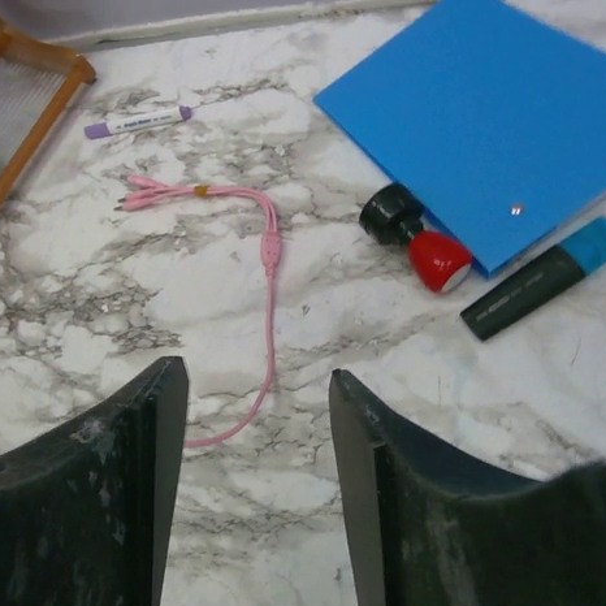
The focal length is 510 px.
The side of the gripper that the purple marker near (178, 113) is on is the left.
